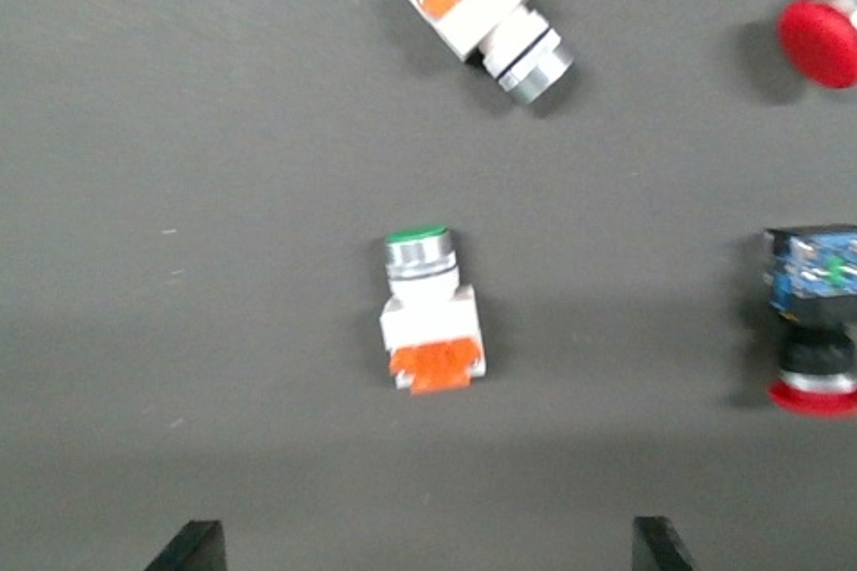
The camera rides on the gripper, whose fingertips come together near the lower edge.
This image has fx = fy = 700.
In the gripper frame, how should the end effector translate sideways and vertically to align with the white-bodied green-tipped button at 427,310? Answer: Left 0.009 metres, then up 0.049 metres
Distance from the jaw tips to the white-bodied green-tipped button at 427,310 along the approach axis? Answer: 0.115 metres
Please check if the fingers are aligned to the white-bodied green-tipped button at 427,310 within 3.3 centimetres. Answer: No
